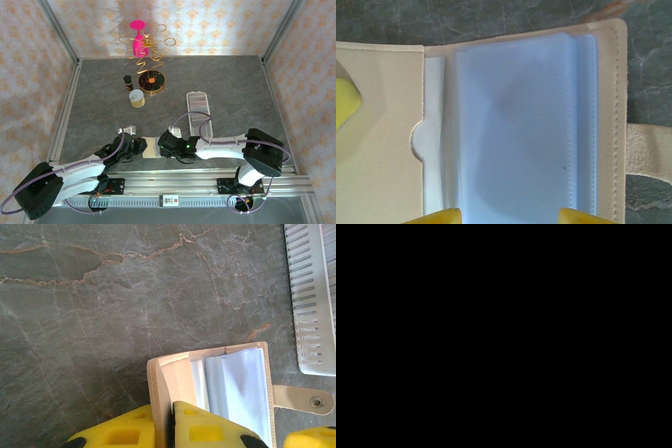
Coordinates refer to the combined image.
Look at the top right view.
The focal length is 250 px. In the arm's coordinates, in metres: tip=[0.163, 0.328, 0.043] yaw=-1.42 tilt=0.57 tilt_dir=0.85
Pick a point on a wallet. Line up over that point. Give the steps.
Wallet: at (368, 167)
Where the gripper would land: (525, 205)
Offset right in the image ≈ -0.084 m
Offset up in the image ≈ 0.013 m
Image right, in the arm's axes = (cos(yaw), sin(yaw)) = (cos(-1.42), sin(-1.42)) = (0.150, -0.989)
Image up, in the arm's axes = (-sin(yaw), cos(yaw)) = (0.989, 0.150)
Move = offset right · image right + offset up · image up = -0.084 · (0.150, -0.989) + 0.013 · (0.989, 0.150) = (0.000, 0.085) m
Target = tip + move = (0.163, 0.328) + (0.000, 0.085) = (0.163, 0.413) m
Length of the move = √(0.000² + 0.085²) = 0.085 m
Lined up before the move (within 0.02 m)? 0.085 ≥ 0.02, so no
